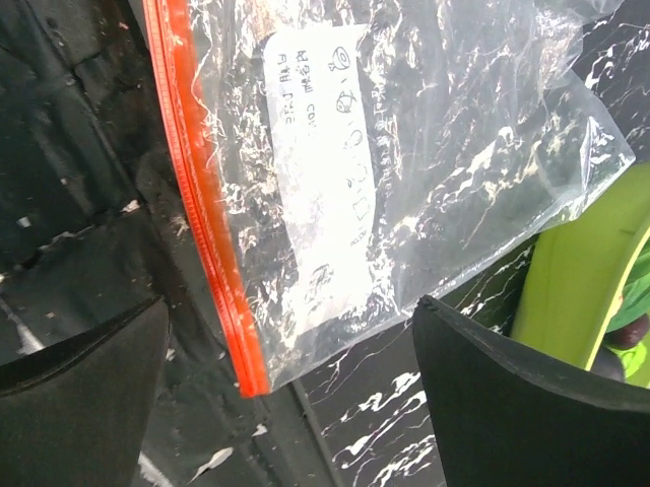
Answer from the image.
<question>hey which is further back, the spot at pixel (525, 85) or the white label @ (325, 163)</question>
<answer>spot at pixel (525, 85)</answer>
<question>How far is the spot at pixel (7, 124) from me, looking through this camera? (in m) Digits only.</question>
<answer>0.136</answer>
<question>Looking at this photo, what's the depth of the spot at pixel (185, 459)? (in m) Digits only.</question>
<answer>0.239</answer>
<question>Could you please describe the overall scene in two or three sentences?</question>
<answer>A transparent bag with an orange-red zip strip and a white panel bearing handwriting lies across a dark surface, part of which has a white-veined, marble-like pattern. Two dark gripper fingers extend into view from the lower corners. At the right edge, part of a bright green container with colourful items inside is visible.</answer>
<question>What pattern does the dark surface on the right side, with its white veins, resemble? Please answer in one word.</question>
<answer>Marble</answer>
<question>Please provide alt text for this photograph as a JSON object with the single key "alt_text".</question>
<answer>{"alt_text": "A clear plastic bag with an orange-red zip closure lies between two dark gripper fingers, with part of a green container at the right."}</answer>
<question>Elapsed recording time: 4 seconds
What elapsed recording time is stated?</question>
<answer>4 seconds</answer>
